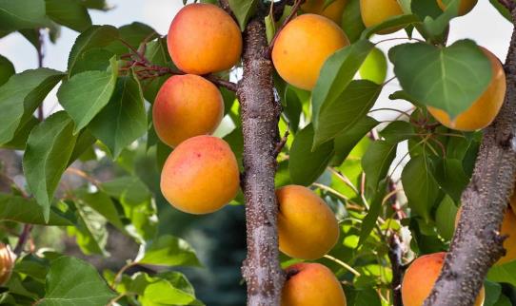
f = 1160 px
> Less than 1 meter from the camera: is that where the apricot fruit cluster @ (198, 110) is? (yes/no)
yes
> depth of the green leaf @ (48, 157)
0.74 meters
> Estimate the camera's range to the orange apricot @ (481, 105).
0.64 meters
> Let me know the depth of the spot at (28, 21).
0.82 meters
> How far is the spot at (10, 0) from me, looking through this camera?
0.83 meters
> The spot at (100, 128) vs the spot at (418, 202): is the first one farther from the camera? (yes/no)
no
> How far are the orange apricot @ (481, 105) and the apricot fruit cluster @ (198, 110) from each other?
0.19 meters
